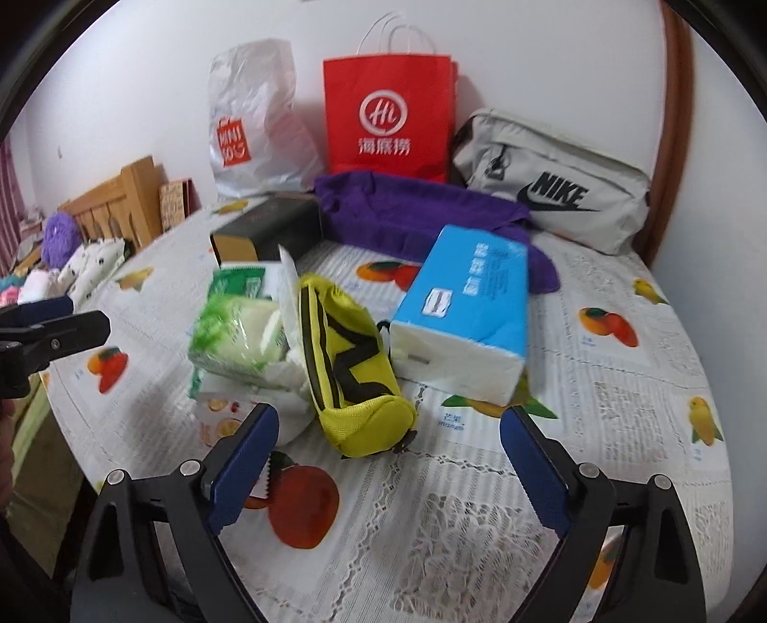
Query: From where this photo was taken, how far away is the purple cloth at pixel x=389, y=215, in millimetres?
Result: 426mm.
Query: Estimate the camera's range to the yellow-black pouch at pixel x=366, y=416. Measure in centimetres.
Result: 13.3cm.
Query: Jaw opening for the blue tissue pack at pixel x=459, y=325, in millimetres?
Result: 84mm.
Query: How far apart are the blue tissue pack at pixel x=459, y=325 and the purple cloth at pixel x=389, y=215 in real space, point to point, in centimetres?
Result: 30.2cm.
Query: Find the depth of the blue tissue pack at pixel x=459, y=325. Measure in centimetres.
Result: 17.7cm.
